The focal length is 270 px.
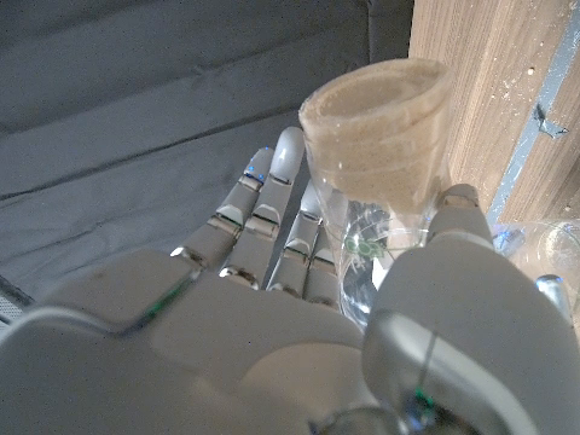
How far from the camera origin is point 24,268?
0.542 meters

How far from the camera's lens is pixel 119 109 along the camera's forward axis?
435mm

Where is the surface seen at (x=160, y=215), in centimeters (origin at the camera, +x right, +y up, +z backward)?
(-24.8, 0.2, -54.7)

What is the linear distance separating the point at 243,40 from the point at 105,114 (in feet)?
0.755

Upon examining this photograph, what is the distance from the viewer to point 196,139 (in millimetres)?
485

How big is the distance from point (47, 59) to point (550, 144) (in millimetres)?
628

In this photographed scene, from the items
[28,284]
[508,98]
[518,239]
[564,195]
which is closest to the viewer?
[518,239]

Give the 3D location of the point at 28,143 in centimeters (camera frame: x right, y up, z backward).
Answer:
(-38.0, 10.0, -43.5)

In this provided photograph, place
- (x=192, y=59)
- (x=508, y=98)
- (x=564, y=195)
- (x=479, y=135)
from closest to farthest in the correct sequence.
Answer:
(x=564, y=195) < (x=508, y=98) < (x=479, y=135) < (x=192, y=59)

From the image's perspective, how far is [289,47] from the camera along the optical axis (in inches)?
17.26

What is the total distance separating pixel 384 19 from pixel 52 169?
0.579m

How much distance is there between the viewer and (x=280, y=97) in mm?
478

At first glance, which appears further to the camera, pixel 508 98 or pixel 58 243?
pixel 58 243

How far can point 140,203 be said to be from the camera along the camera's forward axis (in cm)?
52.6

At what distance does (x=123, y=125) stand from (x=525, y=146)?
0.567 m

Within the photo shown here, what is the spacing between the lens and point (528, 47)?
0.280m

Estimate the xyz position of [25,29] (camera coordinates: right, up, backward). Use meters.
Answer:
(-0.320, 0.212, -0.369)

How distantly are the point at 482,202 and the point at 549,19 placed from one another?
22.2cm

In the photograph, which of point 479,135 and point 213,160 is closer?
point 479,135

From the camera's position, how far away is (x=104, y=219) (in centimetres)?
52.5

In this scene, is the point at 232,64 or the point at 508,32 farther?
the point at 232,64

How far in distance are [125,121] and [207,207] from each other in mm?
188

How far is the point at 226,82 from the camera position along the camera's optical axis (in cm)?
44.7
